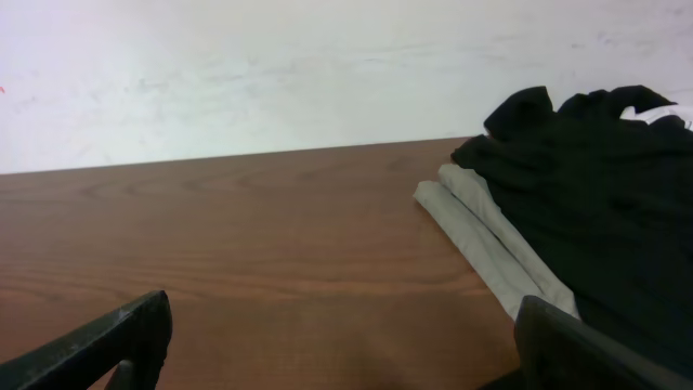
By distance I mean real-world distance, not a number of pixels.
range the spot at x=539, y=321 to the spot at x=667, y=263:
0.286 m.
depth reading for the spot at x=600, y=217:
0.334 m.
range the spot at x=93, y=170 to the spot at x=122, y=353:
0.749 m.
